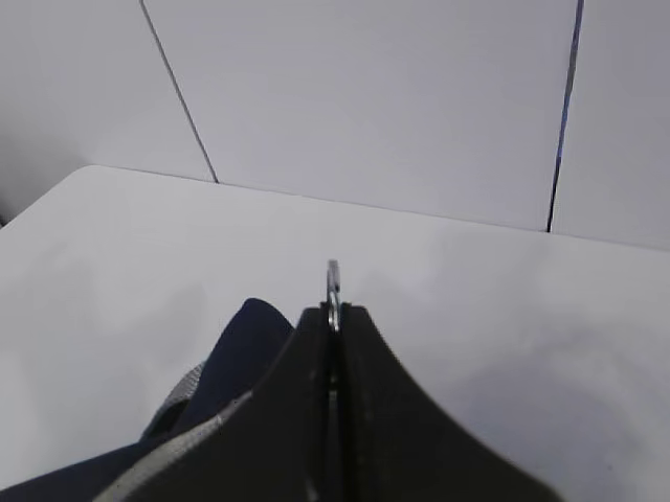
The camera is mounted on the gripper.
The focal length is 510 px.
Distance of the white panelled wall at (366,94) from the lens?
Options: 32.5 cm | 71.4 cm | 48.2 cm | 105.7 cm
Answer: 48.2 cm
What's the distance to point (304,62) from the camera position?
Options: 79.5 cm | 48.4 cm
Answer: 48.4 cm
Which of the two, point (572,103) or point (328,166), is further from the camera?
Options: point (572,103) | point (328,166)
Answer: point (328,166)
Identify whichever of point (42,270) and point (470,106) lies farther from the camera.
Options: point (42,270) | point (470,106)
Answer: point (42,270)
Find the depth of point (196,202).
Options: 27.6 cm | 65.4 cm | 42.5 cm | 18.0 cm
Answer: 65.4 cm
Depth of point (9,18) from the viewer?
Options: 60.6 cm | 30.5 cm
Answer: 60.6 cm
